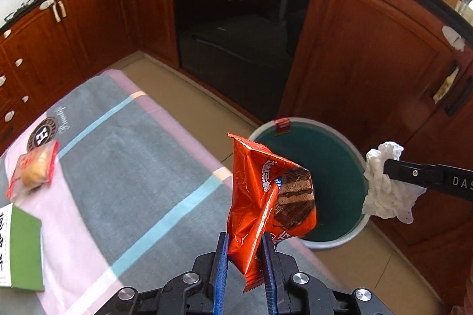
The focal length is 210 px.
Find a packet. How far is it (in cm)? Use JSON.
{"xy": [272, 189], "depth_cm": 12.0}
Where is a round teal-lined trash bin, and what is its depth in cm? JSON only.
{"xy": [335, 164], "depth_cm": 39.7}
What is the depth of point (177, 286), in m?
0.071
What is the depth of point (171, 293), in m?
0.067
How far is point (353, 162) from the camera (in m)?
0.350
